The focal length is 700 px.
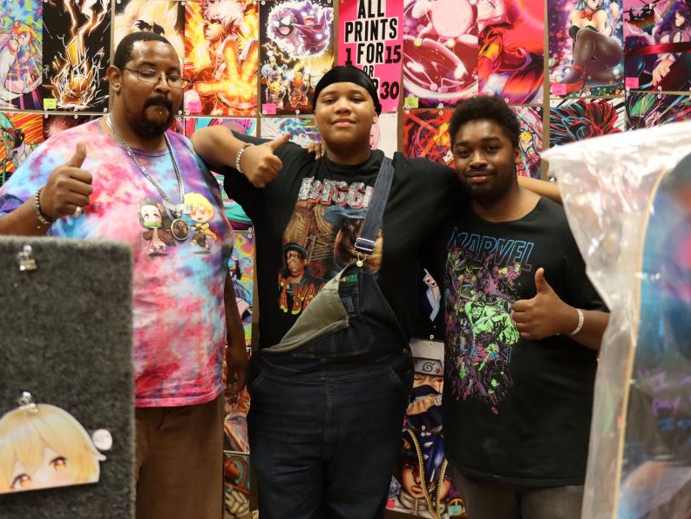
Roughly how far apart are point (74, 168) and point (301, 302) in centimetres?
85

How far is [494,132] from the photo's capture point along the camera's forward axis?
204 cm

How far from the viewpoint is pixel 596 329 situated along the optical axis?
189cm

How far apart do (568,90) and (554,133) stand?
0.19 meters

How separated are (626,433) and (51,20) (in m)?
3.01

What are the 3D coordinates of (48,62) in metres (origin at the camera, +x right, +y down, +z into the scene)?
(-1.34, -0.89, 3.14)

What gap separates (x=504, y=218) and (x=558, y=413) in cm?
57

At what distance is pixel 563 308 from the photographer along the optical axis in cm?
186

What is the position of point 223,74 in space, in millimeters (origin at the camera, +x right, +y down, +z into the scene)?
(-558, -845, 3194)

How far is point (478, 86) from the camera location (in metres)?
3.07

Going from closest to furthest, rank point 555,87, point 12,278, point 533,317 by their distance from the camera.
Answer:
point 12,278 → point 533,317 → point 555,87

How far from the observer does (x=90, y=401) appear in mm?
918

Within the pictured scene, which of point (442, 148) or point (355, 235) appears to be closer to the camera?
point (355, 235)

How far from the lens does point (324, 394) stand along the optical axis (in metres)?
2.14

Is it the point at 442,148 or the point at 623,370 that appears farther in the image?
the point at 442,148

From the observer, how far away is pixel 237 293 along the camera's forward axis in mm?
3234

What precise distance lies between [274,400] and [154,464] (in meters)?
0.40

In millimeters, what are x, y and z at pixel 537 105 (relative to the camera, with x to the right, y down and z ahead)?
(824, -659, 3028)

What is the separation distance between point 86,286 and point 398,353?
4.83ft

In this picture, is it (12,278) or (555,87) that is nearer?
(12,278)

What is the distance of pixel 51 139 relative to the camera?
6.58ft

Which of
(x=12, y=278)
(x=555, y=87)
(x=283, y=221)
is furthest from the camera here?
(x=555, y=87)

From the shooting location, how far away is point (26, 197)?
1822 mm
